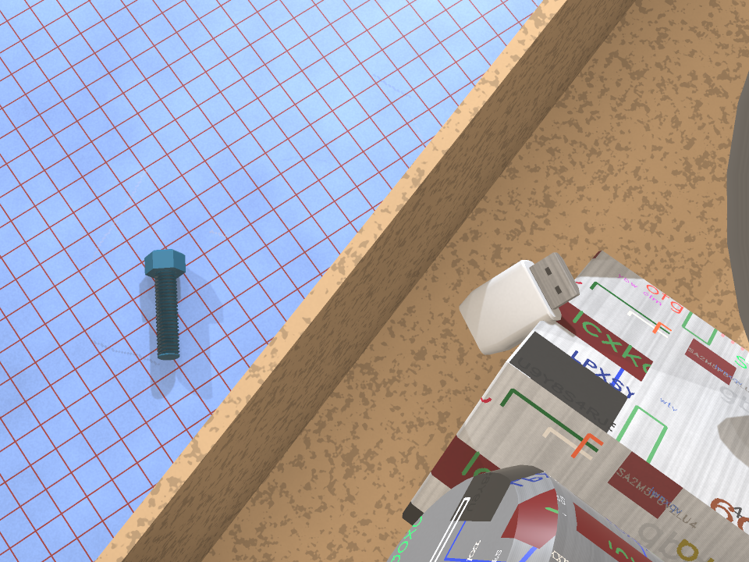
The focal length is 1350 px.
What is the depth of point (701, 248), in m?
0.490
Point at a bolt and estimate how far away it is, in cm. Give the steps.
Location: (166, 298)
Edge pixels: (165, 250), (165, 360)
Apparent size = 360 - 250 = 110 px
True size ≈ 3.9 cm
Distance = focal length * true size / apparent size = 1350 * 3.9 / 110 = 47.9 cm
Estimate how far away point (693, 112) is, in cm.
50.7
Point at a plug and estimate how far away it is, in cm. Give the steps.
Location: (517, 302)
Edge pixels: (471, 331), (570, 272)
Apparent size = sqrt((570 - 471)^2 + (331 - 272)^2) = 115 px
True size ≈ 3.4 cm
Distance = focal length * true size / apparent size = 1350 * 3.4 / 115 = 39.9 cm
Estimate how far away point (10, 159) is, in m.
0.495
